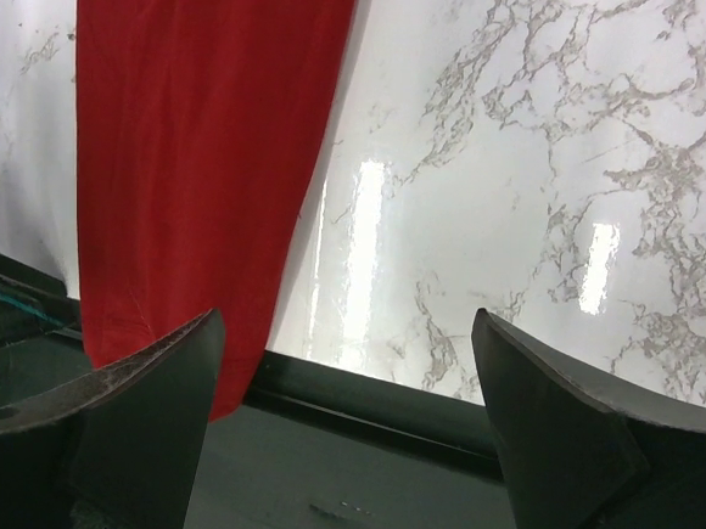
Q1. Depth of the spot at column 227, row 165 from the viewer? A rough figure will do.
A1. Roughly 244 millimetres from the viewpoint.

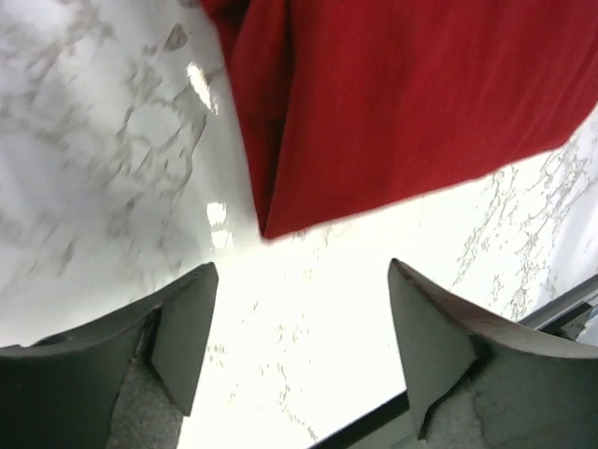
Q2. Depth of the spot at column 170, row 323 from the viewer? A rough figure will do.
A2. Roughly 100 millimetres from the viewpoint.

